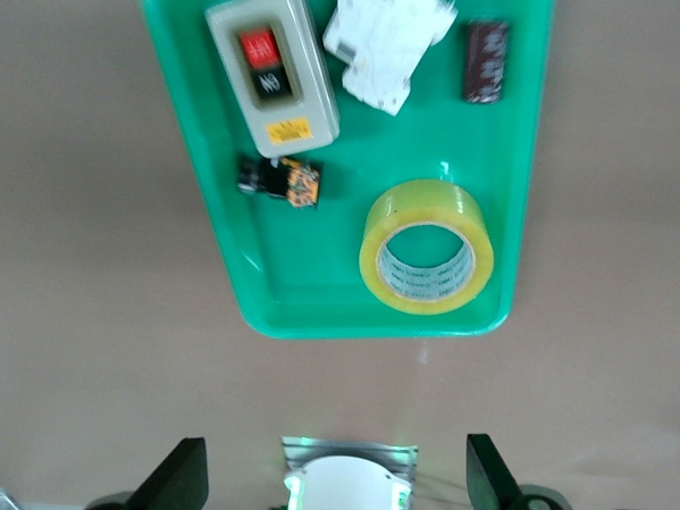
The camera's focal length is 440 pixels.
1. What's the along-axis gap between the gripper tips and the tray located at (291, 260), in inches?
10.8
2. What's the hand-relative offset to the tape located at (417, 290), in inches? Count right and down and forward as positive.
[2.2, -1.2, 9.5]
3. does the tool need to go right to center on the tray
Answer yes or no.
No
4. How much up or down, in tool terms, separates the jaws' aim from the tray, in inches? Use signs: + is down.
-2.2
